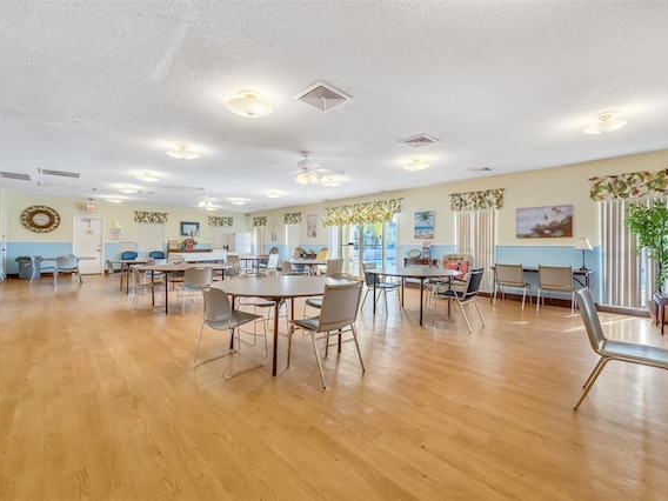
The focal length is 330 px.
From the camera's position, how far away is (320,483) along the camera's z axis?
154cm

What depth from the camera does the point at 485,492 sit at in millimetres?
1489

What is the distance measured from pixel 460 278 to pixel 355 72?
13.7 feet

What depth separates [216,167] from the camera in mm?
6067

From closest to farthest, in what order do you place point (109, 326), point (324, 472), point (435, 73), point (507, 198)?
point (324, 472) < point (435, 73) < point (109, 326) < point (507, 198)

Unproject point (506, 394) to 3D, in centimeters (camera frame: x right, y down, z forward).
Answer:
(129, 108, 244)

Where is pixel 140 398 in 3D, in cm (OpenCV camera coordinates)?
(-140, 107, 236)

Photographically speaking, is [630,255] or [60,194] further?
[60,194]

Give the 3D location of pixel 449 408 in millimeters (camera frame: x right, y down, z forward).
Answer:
(797, 1087, 2235)

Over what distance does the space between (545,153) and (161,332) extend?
6.00 meters

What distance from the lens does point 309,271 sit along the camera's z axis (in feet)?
25.3

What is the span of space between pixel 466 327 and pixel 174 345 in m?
3.58

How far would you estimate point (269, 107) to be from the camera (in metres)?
2.94

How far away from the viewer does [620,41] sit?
2255mm

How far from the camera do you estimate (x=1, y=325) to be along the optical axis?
431 centimetres

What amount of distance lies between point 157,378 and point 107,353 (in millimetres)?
1000

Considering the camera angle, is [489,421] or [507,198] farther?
[507,198]

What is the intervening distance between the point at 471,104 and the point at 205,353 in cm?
367

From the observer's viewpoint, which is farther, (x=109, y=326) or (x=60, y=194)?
(x=60, y=194)

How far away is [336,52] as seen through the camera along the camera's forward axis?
7.82ft

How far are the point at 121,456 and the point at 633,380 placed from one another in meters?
3.72

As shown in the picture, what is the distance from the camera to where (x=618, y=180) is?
5.21m

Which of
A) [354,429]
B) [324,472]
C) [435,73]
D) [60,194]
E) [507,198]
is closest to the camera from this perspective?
[324,472]
